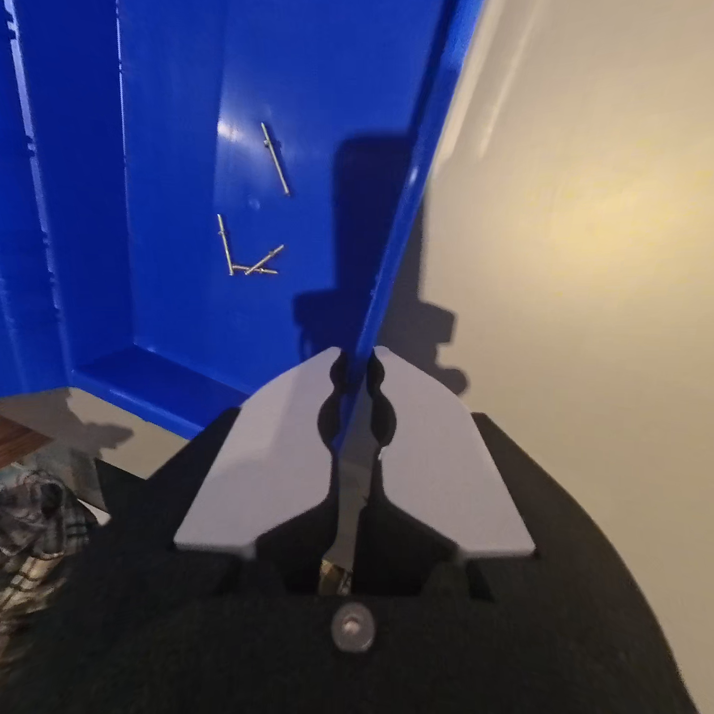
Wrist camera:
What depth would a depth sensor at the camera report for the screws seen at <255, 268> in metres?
~0.223 meters
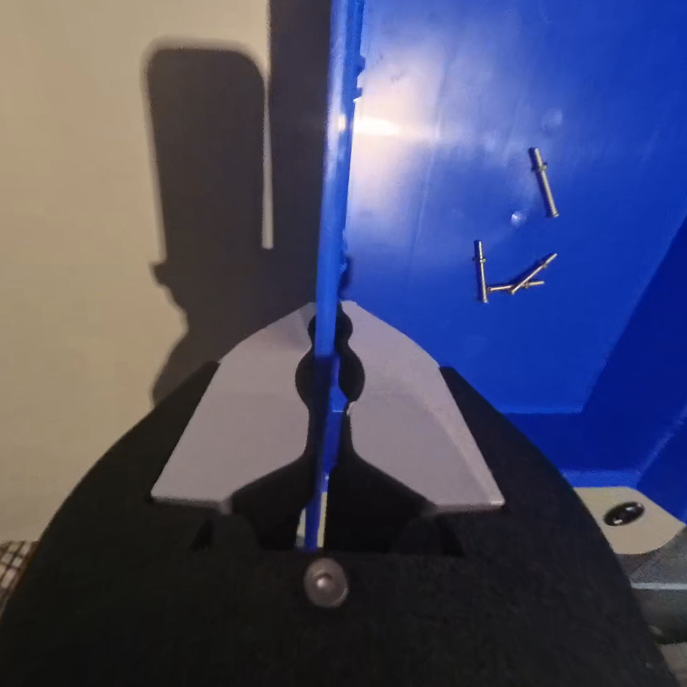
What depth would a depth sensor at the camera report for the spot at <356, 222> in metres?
~0.178 meters
